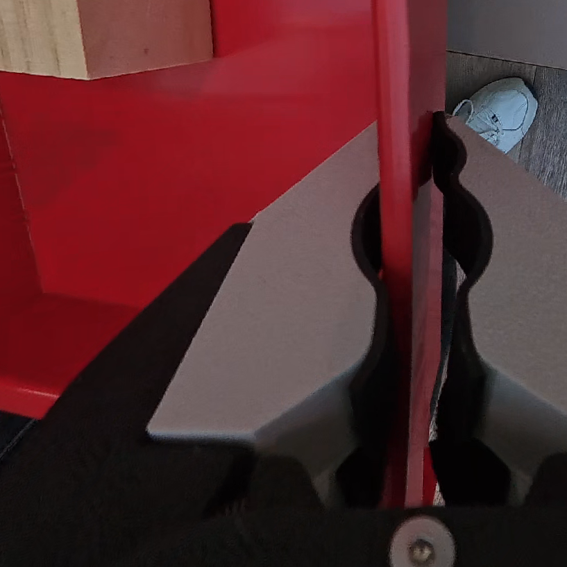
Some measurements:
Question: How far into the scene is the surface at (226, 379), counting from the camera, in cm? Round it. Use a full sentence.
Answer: The surface at (226, 379) lies at roughly 8 centimetres from the camera.

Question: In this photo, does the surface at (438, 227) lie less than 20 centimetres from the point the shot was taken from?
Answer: Yes

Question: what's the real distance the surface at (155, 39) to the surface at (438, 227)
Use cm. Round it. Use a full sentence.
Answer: From the surface at (155, 39) to the surface at (438, 227) it is 10 centimetres.

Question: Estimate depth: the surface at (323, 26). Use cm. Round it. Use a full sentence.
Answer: In this image, the depth of the surface at (323, 26) is roughly 17 centimetres.

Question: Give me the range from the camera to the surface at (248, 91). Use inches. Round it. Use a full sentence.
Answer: The camera sees the surface at (248, 91) at a depth of 8 inches.

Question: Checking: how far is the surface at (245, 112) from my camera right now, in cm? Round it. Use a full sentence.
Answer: From the lens, the surface at (245, 112) is about 20 centimetres away.

